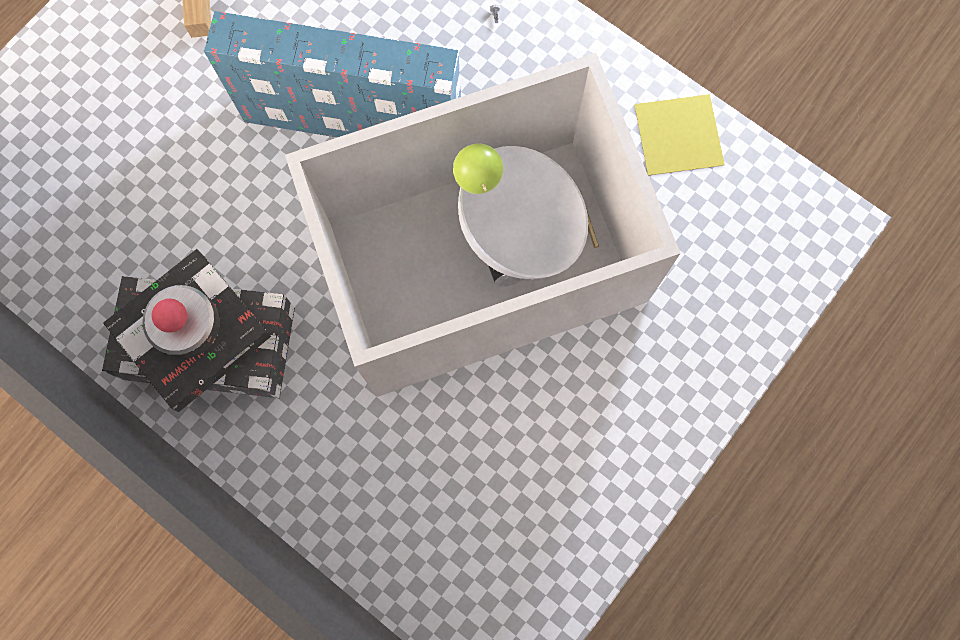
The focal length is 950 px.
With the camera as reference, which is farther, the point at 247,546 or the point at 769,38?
the point at 769,38

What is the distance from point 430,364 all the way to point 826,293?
54.1 cm

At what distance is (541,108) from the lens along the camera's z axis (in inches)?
46.24

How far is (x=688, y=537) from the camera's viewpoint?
1809mm

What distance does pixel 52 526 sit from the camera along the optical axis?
5.977 feet

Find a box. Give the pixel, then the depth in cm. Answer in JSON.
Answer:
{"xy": [204, 366], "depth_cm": 115.2}

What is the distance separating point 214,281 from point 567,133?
501mm

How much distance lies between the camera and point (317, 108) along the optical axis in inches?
48.90

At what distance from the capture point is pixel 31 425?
6.123 ft

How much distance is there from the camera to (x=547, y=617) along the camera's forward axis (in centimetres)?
117.9

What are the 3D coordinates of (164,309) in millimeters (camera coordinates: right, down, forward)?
(-361, -12, 1091)

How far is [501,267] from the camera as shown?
113.8 cm

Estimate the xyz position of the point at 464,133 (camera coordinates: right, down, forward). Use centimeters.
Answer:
(-1.9, -22.8, 116.6)

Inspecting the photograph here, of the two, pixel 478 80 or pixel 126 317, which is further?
pixel 478 80

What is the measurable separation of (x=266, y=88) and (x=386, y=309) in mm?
321

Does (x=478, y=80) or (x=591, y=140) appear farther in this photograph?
(x=478, y=80)

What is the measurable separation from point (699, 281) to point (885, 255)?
847mm

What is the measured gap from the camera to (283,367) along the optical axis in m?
1.244
